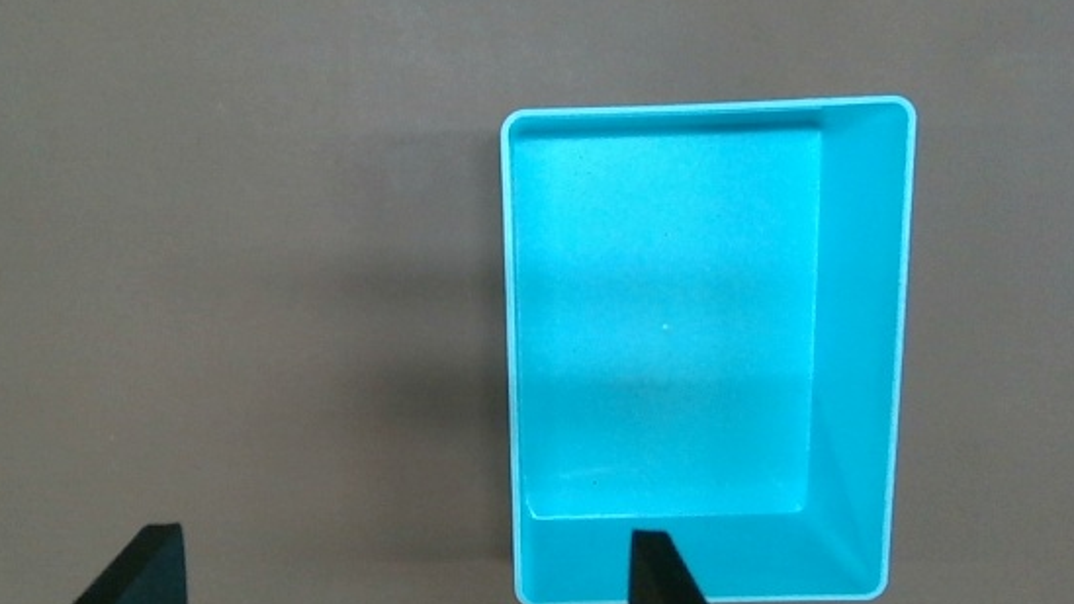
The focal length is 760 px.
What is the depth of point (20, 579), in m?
0.61
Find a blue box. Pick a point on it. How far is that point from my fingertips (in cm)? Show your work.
Where the fingertips would meet: at (414, 550), depth ≈ 16.4 cm
Blue box: at (861, 391), depth ≈ 49.5 cm
Forward = object depth − fingertip depth = 49.5 − 16.4 = 33.1 cm
Right of the fingertips ≈ 27.2 cm
Down from the fingertips ≈ 1.7 cm
Total distance = √(forward² + right² + down²) = √(33.1² + 27.2² + 1.7²) = 42.9 cm
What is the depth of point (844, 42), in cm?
52.7
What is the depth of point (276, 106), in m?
0.54
